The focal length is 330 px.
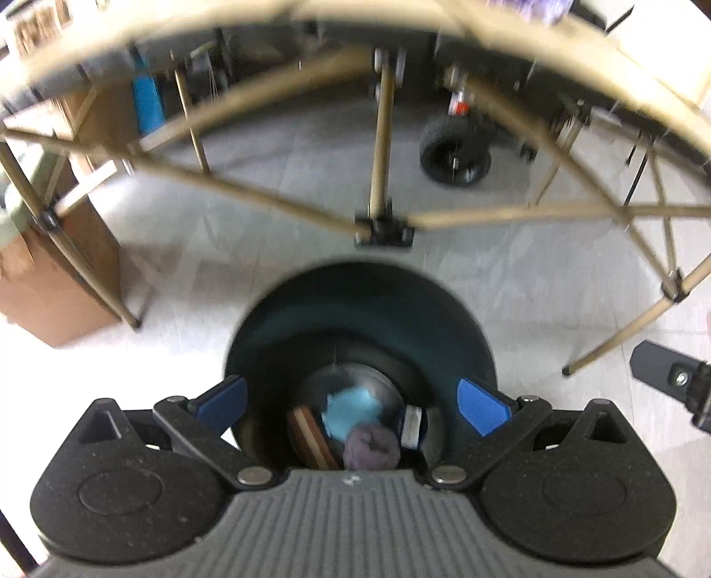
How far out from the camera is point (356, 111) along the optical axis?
0.909 m

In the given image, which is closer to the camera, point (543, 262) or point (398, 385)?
point (398, 385)

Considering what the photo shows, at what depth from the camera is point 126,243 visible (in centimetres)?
62.7

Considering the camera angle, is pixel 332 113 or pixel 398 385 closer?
pixel 398 385

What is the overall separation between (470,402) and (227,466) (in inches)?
3.70

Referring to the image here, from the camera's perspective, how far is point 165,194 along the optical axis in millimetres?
703

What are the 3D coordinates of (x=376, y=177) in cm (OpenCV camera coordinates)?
(2.0, -10.6, 28.0)

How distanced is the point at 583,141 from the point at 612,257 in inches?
25.86

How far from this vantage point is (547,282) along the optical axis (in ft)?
2.120

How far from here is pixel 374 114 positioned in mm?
906

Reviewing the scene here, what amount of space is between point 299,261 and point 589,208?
508 mm

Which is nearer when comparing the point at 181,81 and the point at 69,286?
the point at 69,286

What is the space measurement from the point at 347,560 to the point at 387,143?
1.017 feet

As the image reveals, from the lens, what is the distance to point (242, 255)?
62.7cm

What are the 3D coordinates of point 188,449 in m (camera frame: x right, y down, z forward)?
(-0.040, 0.037, 0.067)

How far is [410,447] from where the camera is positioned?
40.8 cm

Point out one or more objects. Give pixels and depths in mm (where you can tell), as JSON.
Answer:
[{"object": "black wheel", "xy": [455, 153], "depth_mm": 665}, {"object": "light blue scrap", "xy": [350, 411], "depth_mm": 465}, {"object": "cardboard box", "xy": [58, 284]}, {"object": "purple-grey wad", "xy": [371, 449], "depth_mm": 391}, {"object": "black trash bin", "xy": [355, 311], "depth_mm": 374}]

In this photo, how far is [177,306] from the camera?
56.4cm
